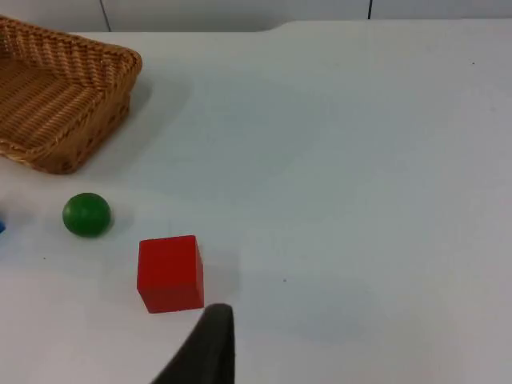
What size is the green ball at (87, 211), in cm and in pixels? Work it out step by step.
Actual size ≈ 4.3 cm
Edge pixels: (87, 193), (87, 237)
Size in the image = 237 - 193 = 44 px
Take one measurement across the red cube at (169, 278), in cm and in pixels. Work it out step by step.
Actual size ≈ 6.6 cm
Edge pixels: (166, 238), (173, 311)
Size in the image = √((173 - 166)² + (311 - 238)²) = 73 px
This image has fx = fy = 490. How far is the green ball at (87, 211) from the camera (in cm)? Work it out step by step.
Distance from the camera = focal length · actual size / size in the image = 490 · 4.3 / 44 = 47.9 cm
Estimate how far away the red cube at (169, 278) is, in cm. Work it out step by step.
Distance from the camera = focal length · actual size / size in the image = 490 · 6.6 / 73 = 44.3 cm
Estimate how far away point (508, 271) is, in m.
0.449
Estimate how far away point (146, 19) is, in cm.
76.1
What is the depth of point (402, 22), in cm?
72.2
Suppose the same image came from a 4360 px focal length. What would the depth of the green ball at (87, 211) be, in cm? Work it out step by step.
Distance from the camera = focal length · actual size / size in the image = 4360 · 4.3 / 44 = 426.1 cm
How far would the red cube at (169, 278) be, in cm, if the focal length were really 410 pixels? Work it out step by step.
Distance from the camera = focal length · actual size / size in the image = 410 · 6.6 / 73 = 37.1 cm
